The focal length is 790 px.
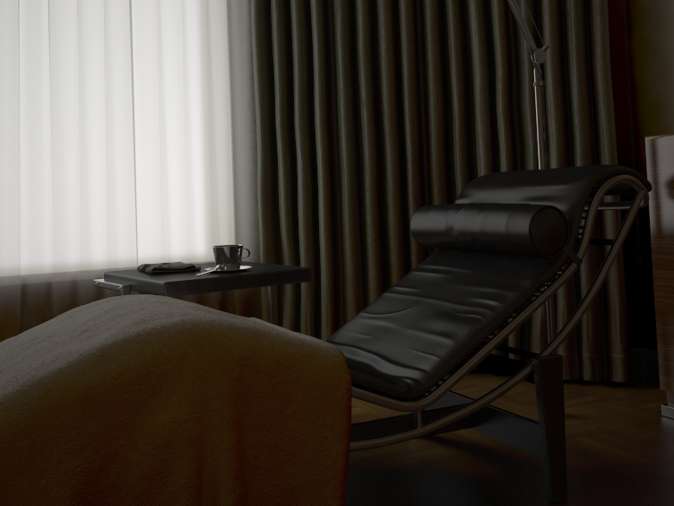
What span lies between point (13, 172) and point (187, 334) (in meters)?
1.88

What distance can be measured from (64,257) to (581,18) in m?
2.24

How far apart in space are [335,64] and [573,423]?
169cm

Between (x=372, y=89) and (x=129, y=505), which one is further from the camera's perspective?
(x=372, y=89)

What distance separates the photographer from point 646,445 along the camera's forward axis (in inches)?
92.5

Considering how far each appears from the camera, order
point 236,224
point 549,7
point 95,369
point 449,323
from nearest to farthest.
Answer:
point 95,369, point 449,323, point 549,7, point 236,224

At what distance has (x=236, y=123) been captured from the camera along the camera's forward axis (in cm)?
347

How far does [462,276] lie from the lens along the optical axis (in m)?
2.20

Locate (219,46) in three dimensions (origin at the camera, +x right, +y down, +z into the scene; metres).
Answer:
(-0.53, -0.92, 3.46)

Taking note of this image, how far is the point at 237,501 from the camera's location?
1.55 meters

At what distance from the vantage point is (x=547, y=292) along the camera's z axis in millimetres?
1961

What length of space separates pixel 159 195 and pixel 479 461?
1773 mm

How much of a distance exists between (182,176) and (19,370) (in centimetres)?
192

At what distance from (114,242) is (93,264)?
12cm

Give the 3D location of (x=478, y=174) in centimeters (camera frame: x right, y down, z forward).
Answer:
(58, -32, 322)

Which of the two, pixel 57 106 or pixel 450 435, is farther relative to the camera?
pixel 57 106

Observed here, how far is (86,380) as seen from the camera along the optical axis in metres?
1.47

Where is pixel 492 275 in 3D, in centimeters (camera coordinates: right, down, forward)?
(41, 6, 211)

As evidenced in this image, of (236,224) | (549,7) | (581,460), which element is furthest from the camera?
(236,224)

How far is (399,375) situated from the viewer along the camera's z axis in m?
1.91

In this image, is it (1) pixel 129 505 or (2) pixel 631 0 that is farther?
(2) pixel 631 0

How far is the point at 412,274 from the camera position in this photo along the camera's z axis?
7.88ft

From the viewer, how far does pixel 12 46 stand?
306 cm
